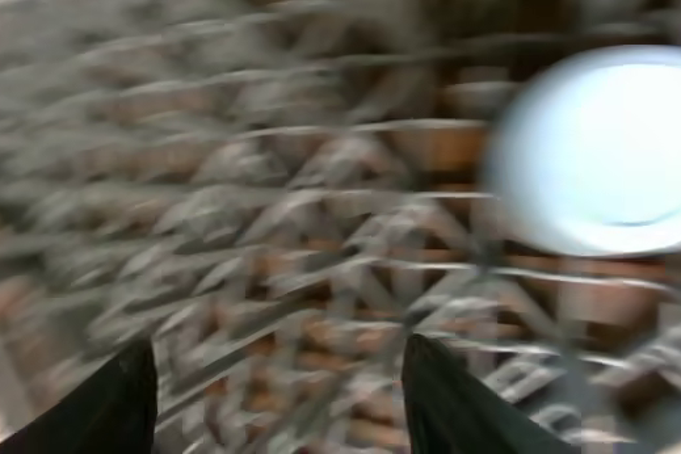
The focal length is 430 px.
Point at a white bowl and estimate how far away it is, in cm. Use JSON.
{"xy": [597, 159], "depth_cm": 12.7}
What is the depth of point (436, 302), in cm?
22.8
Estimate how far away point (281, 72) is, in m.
0.267
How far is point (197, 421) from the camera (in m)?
0.312
